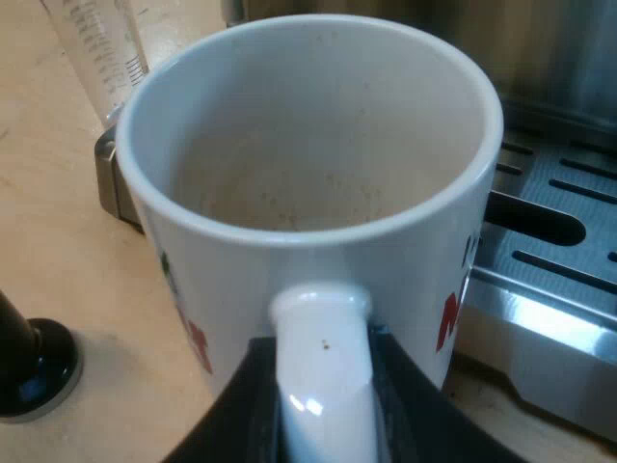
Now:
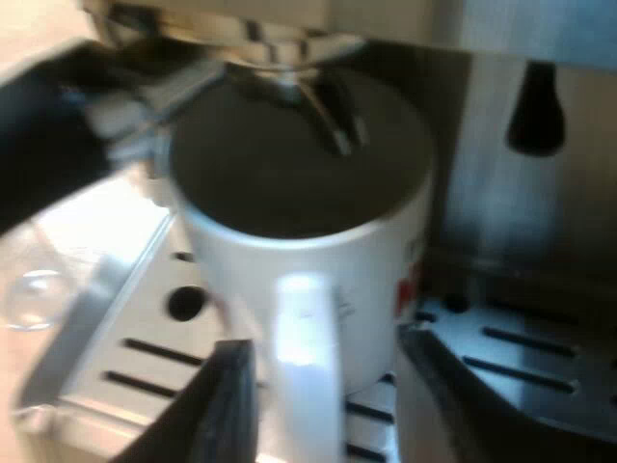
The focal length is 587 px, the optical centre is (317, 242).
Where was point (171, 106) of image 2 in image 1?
out of view
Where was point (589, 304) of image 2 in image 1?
[558, 127]
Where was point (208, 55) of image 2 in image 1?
out of view
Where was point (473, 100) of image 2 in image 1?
out of view
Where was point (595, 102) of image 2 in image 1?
out of view
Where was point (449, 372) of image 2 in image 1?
on the gripper
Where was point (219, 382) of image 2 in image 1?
on the gripper
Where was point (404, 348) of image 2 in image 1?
on the gripper
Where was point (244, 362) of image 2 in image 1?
on the gripper
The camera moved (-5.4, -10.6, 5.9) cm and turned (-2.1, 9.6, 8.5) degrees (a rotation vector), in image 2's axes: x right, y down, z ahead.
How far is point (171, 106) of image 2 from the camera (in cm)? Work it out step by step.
Same point in image 1: out of view, so can't triangulate
Depth ≈ 12.6 cm
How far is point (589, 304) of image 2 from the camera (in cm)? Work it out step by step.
Same point in image 1: (558, 127)
Lens distortion: small
With the camera's turn undone = (558, 127) rotated by (2.1, -9.6, -8.5) degrees = (431, 85)
Disparity in y = 85 − 304 = -219 px
Pixels from centre = 85 − 242 = -157 px
Depth = (focal length × move down − pixels from centre × move ahead) ÷ disparity = (587 × (-10.6) − (-157) × 5.9) ÷ (-219) = (-6222.2 − (-926.3)) ÷ (-219) = -5295.9 ÷ (-219) = 24.2 cm
